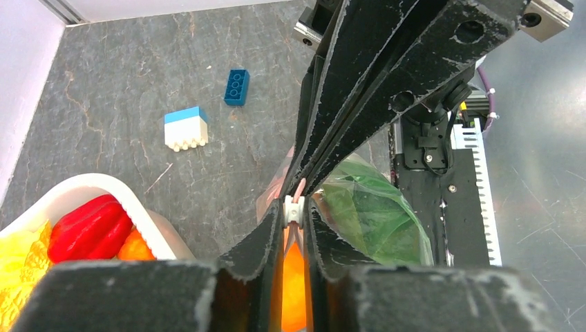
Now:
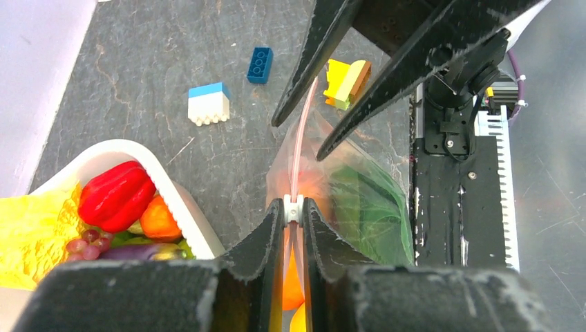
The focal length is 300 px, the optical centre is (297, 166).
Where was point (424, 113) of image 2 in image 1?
[402, 128]
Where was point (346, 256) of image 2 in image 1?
on the gripper
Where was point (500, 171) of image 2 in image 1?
[478, 183]
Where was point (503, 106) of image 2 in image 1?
[476, 118]
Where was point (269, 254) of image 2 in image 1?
on the gripper
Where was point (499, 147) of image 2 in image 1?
[475, 159]
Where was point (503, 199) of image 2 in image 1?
[483, 210]
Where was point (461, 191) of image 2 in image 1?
[443, 205]
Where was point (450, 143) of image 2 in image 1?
[429, 158]
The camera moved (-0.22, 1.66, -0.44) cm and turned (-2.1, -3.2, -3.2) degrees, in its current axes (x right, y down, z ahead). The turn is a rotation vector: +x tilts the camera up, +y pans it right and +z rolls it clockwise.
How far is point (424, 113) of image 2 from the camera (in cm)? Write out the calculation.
In image 1: (402, 128)
Lens distortion: small
Corrected for the turn = (402, 128) rotated by (2.1, 3.2, 3.2) degrees = (424, 122)
Disparity in y = 122 - 113 = 9 px, too small to triangulate
Estimated depth ≈ 45.9 cm
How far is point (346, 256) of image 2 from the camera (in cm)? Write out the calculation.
In image 1: it moves with the camera, so can't triangulate
Estimated depth ≈ 8.0 cm
